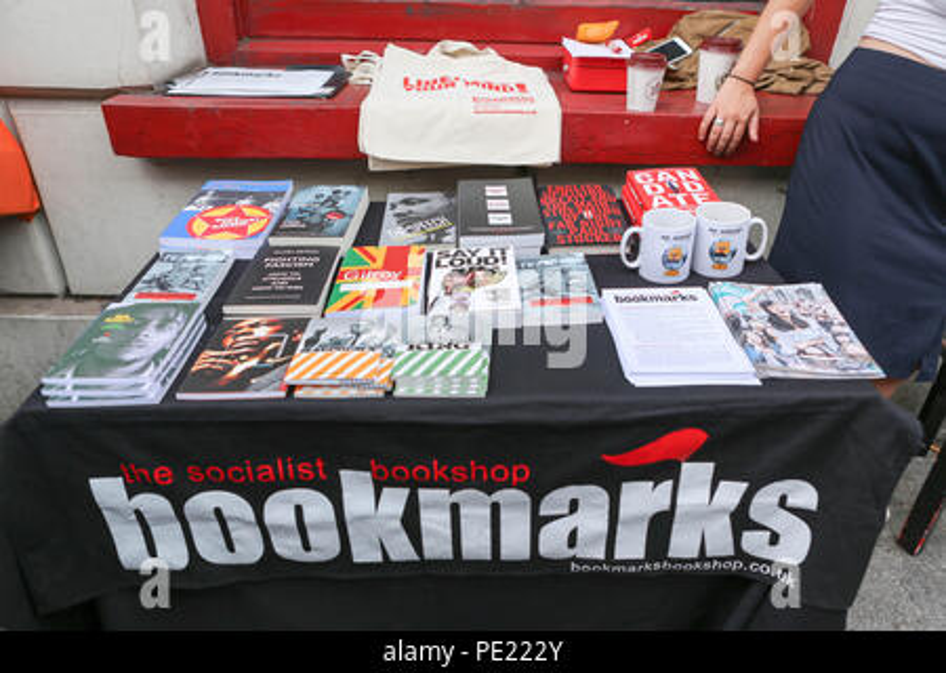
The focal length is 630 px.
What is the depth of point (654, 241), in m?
1.12
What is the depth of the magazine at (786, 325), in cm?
98.4
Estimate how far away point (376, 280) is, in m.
1.10
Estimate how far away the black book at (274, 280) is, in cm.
108.8
